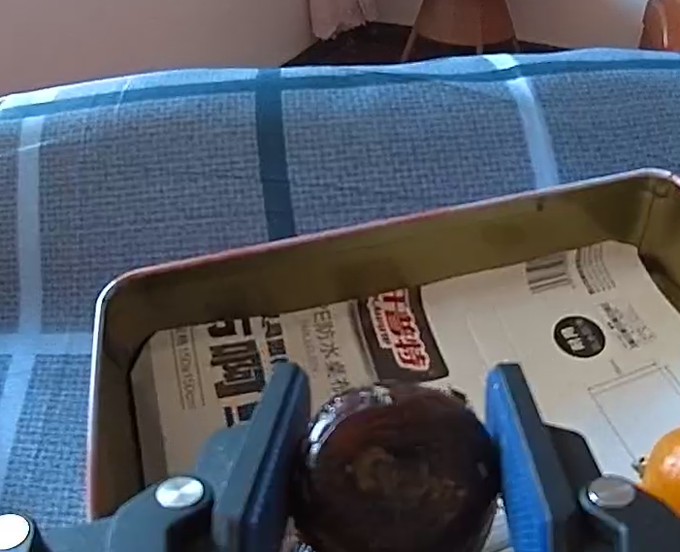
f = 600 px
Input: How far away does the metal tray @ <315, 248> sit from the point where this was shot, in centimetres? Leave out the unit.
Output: 18
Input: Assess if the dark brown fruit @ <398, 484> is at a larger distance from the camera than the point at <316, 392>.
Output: No
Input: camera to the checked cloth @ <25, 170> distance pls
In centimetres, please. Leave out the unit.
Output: 22
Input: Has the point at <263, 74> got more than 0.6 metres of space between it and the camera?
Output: No
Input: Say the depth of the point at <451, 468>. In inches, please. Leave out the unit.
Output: 4
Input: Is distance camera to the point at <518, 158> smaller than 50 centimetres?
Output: Yes
